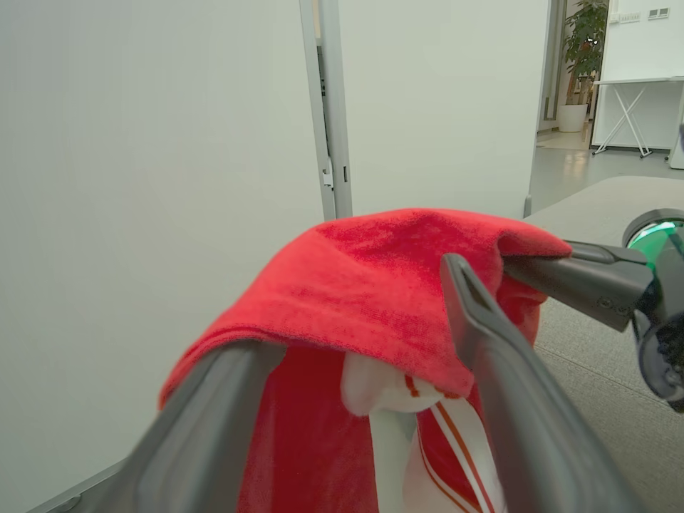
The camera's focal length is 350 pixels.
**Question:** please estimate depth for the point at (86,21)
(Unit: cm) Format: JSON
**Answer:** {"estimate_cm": 42.2}

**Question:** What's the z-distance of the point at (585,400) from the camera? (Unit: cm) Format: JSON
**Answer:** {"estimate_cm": 36.3}

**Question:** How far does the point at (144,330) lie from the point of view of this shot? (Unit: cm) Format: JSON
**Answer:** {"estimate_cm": 57.2}

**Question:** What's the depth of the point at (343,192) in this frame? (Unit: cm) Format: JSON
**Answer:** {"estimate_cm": 75.7}

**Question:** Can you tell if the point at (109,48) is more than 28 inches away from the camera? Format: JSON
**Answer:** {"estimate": false}

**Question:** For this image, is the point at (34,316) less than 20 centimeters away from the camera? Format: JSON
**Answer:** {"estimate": false}

